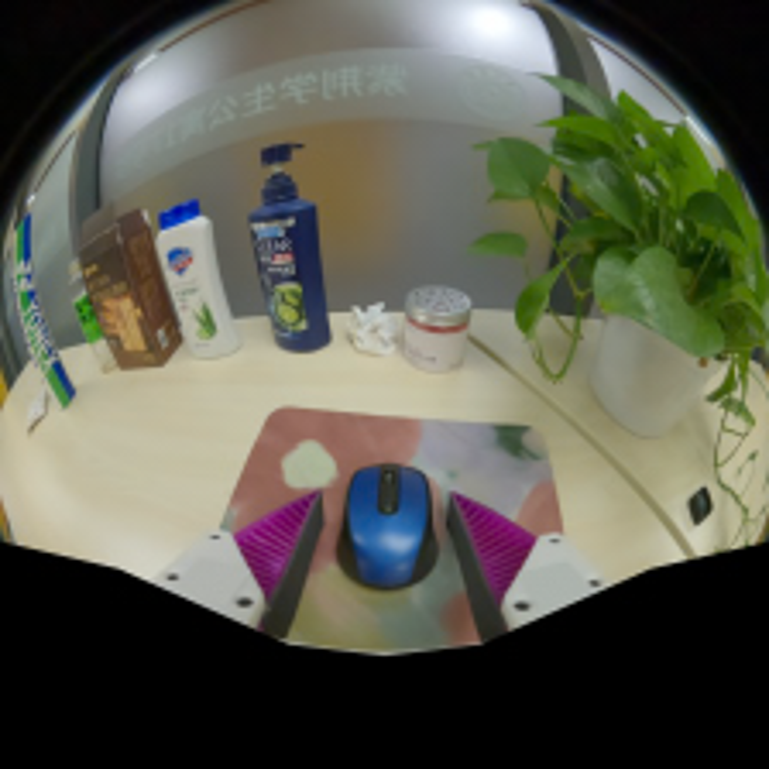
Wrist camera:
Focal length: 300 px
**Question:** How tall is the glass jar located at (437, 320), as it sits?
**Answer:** 7.0 cm

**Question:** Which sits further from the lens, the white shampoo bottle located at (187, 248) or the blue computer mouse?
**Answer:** the white shampoo bottle

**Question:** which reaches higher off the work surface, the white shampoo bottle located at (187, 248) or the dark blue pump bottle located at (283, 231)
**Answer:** the dark blue pump bottle

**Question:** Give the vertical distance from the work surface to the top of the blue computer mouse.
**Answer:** 3.9 cm

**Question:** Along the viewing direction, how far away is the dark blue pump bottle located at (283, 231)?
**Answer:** 24.9 cm

